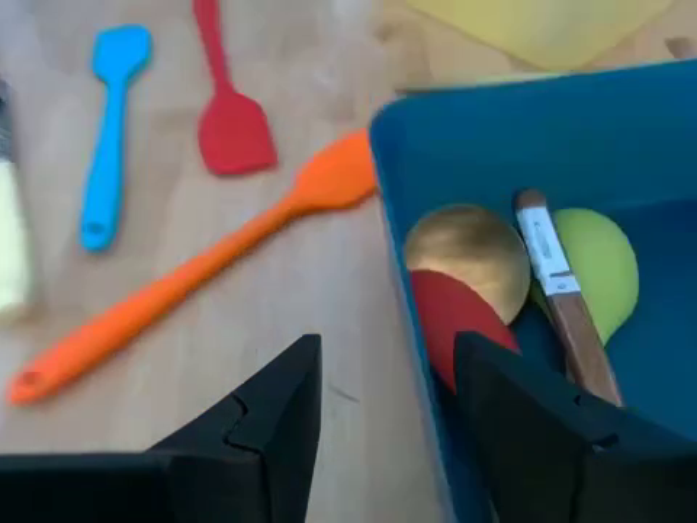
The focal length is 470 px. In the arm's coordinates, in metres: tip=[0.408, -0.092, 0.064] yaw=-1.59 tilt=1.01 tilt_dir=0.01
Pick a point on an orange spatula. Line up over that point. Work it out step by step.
Orange spatula: pixel (334, 182)
Where the gripper would land: (379, 442)
Gap right in the picture ≈ -0.016 m
Gap up in the picture ≈ 0.123 m
Picture right, in the arm's axes = (cos(yaw), sin(yaw)) = (cos(-1.59), sin(-1.59)) = (-0.019, -1.000)
Picture up, in the arm's axes = (-sin(yaw), cos(yaw)) = (1.000, -0.019)
Move = gap right × picture right + gap up × picture up = -0.016 × (-0.019, -1.000) + 0.123 × (1.000, -0.019) = (0.123, 0.014) m
Goal = tip + move = (0.408, -0.092) + (0.123, 0.014) = (0.531, -0.078) m
Length of the move = √(0.123² + 0.014²) = 0.124 m
Lined up already (within 0.02 m)? 0.124 ≥ 0.02, so no
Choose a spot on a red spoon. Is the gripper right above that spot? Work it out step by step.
Red spoon: pixel (455, 311)
Where the gripper would land: (379, 442)
Gap right in the picture ≈ 0.024 m
Gap up in the picture ≈ 0.026 m
Picture right, in the arm's axes = (cos(yaw), sin(yaw)) = (cos(-1.59), sin(-1.59)) = (-0.019, -1.000)
Picture up, in the arm's axes = (-sin(yaw), cos(yaw)) = (1.000, -0.019)
Move = gap right × picture right + gap up × picture up = 0.024 × (-0.019, -1.000) + 0.026 × (1.000, -0.019) = (0.026, -0.024) m
Goal = tip + move = (0.408, -0.092) + (0.026, -0.024) = (0.434, -0.116) m
Length of the move = √(0.026² + (-0.024)²) = 0.035 m
Lined up (within 0.02 m)? 0.035 ≥ 0.02, so no
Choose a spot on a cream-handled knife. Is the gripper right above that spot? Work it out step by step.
Cream-handled knife: pixel (6, 297)
Where the gripper would land: (379, 442)
Gap right in the picture ≈ -0.153 m
Gap up in the picture ≈ 0.057 m
Picture right, in the arm's axes = (cos(yaw), sin(yaw)) = (cos(-1.59), sin(-1.59)) = (-0.019, -1.000)
Picture up, in the arm's axes = (-sin(yaw), cos(yaw)) = (1.000, -0.019)
Move = gap right × picture right + gap up × picture up = -0.153 × (-0.019, -1.000) + 0.057 × (1.000, -0.019) = (0.060, 0.152) m
Goal = tip + move = (0.408, -0.092) + (0.060, 0.152) = (0.468, 0.060) m
Length of the move = √(0.060² + 0.152²) = 0.163 m
Lined up (within 0.02 m)? 0.163 ≥ 0.02, so no
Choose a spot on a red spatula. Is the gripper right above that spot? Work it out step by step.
Red spatula: pixel (235, 137)
Where the gripper would land: (379, 442)
Gap right in the picture ≈ -0.071 m
Gap up in the picture ≈ 0.163 m
Picture right, in the arm's axes = (cos(yaw), sin(yaw)) = (cos(-1.59), sin(-1.59)) = (-0.019, -1.000)
Picture up, in the arm's axes = (-sin(yaw), cos(yaw)) = (1.000, -0.019)
Move = gap right × picture right + gap up × picture up = -0.071 × (-0.019, -1.000) + 0.163 × (1.000, -0.019) = (0.164, 0.068) m
Goal = tip + move = (0.408, -0.092) + (0.164, 0.068) = (0.572, -0.024) m
Length of the move = √(0.164² + 0.068²) = 0.178 m
Lined up (within 0.02 m)? 0.178 ≥ 0.02, so no
